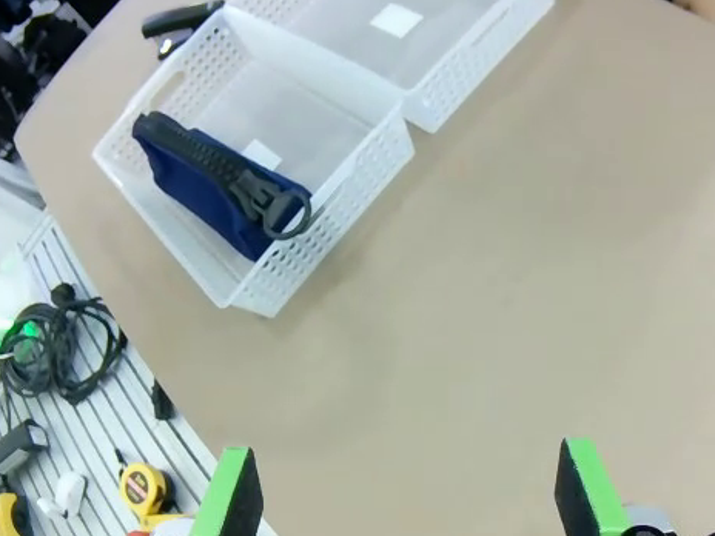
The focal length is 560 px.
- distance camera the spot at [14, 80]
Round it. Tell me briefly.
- Roughly 182 centimeters from the viewpoint.
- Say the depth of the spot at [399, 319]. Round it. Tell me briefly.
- I'd estimate 43 centimeters.
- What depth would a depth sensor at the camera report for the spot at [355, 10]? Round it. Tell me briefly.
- 58 centimeters.
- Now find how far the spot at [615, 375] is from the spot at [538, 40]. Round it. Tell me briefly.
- It's about 32 centimeters.
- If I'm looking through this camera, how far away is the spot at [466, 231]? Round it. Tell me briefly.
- Depth: 44 centimeters.
